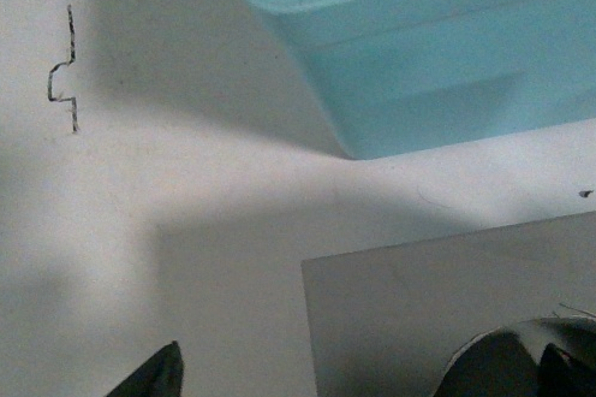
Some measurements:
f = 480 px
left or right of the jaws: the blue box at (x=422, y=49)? Right, as far as I can tell.
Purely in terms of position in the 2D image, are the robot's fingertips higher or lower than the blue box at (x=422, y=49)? In the 2D image, the robot's fingertips appear lower than the blue box at (x=422, y=49).
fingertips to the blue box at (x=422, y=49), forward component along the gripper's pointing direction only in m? Close to 0.046 metres.
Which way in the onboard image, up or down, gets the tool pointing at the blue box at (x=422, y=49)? Up, in the camera frame.
